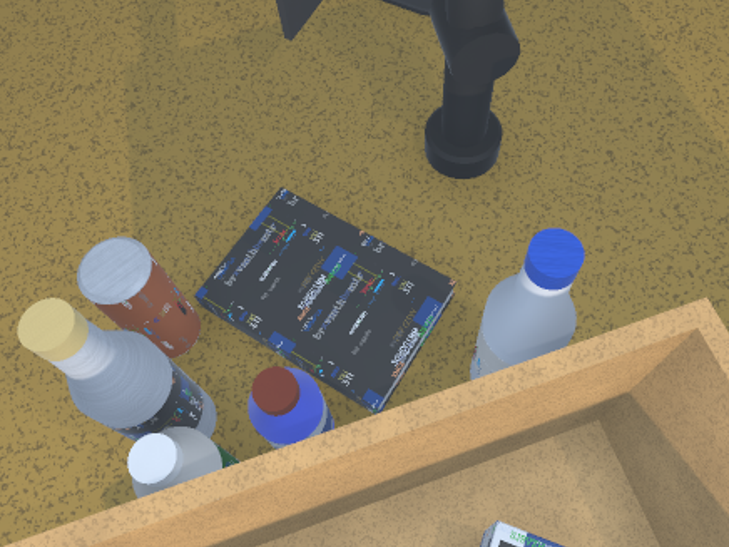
estimated depth of the surface at (x=704, y=49) ... 704 mm.
estimated depth of the bottle at (x=530, y=305) ... 400 mm.
estimated depth of the book at (x=328, y=298) ... 587 mm.
estimated depth of the surface at (x=310, y=499) ... 423 mm.
estimated depth of the can at (x=137, y=295) ... 488 mm.
estimated depth of the surface at (x=589, y=320) ... 589 mm.
